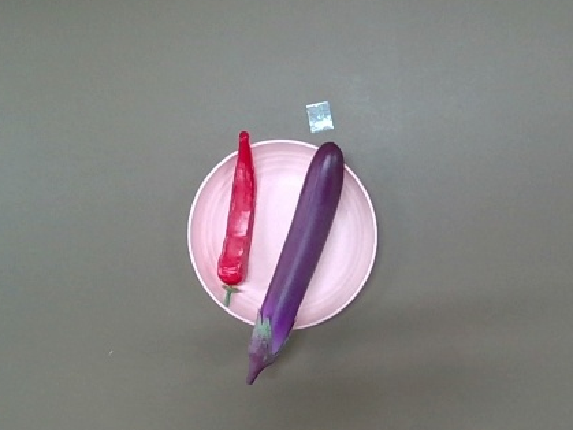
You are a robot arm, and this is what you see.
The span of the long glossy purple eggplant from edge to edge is 3.6 centimetres.
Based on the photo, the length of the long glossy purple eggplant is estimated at 24.9 centimetres.
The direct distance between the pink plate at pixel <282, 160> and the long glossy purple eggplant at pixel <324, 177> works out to 6.0 centimetres.
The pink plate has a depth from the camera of 55.9 centimetres.
